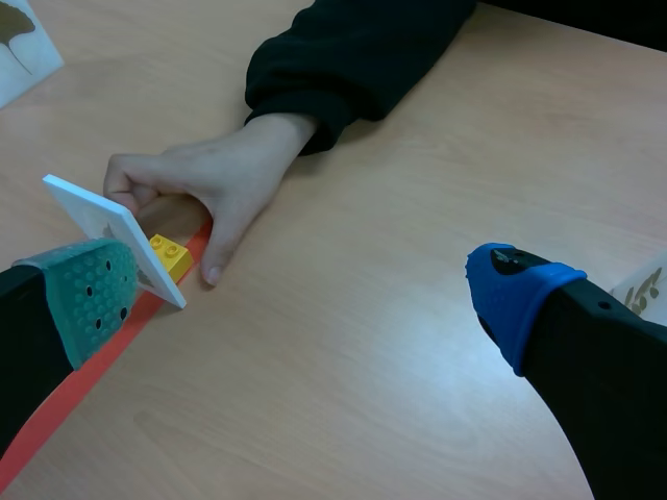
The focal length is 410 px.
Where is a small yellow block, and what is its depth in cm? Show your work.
Pixel: (174, 255)
Opposite edges: (162, 236), (185, 272)
Size in the image = √((185 − 162)² + (272 − 236)²) = 43 px
Physical size ≈ 3.4 cm
Depth = focal length × physical size ÷ size in the image = 410 × 3.4 ÷ 43 = 32.4 cm
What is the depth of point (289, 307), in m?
0.317
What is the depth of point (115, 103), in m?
0.435
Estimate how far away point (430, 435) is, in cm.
27.0
